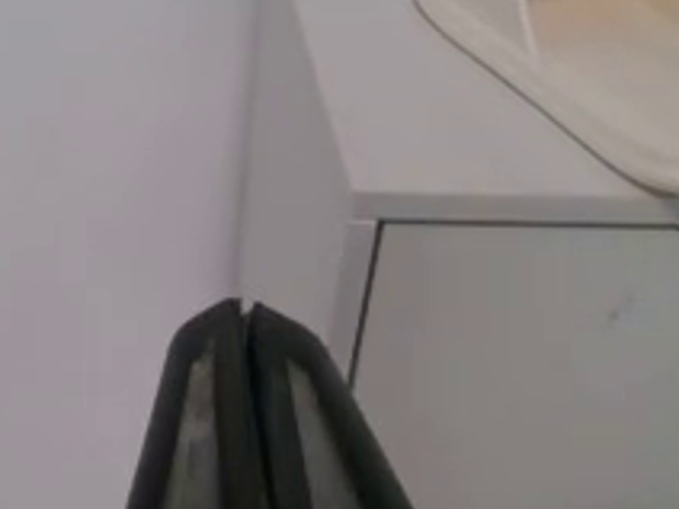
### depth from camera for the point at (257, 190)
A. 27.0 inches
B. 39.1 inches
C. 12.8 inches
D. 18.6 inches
D. 18.6 inches

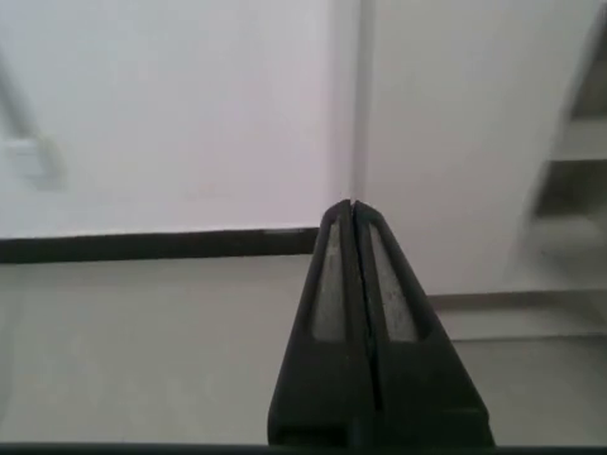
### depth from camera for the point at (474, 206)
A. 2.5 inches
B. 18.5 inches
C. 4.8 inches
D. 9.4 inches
B. 18.5 inches

